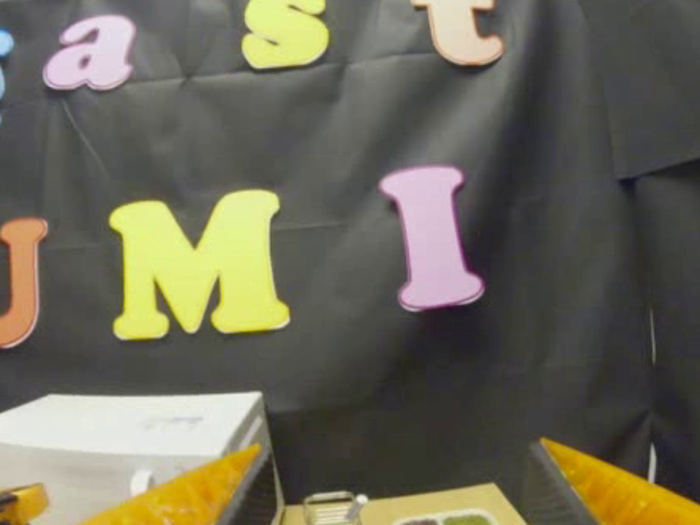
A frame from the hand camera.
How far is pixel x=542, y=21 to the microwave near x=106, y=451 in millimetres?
1260 millimetres

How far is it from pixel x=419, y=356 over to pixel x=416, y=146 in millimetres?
479 millimetres

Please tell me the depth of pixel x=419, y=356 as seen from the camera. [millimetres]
966 millimetres

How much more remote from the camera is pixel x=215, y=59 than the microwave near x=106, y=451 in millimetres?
471 millimetres

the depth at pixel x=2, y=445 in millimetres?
541 millimetres

